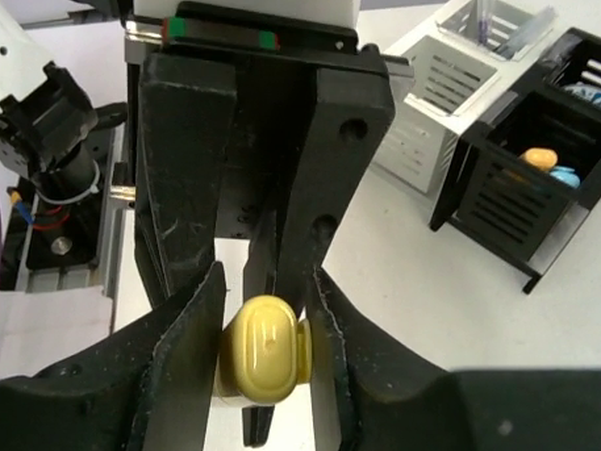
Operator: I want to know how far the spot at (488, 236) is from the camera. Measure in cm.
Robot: 47.5 cm
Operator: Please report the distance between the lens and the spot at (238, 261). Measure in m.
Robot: 0.504 m
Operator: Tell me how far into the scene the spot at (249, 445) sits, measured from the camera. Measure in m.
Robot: 0.175 m
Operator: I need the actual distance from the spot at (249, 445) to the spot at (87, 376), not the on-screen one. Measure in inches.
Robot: 4.7 in
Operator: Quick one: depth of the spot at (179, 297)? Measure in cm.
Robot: 11.5 cm
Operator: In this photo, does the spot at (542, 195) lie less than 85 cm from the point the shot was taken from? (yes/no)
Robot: yes
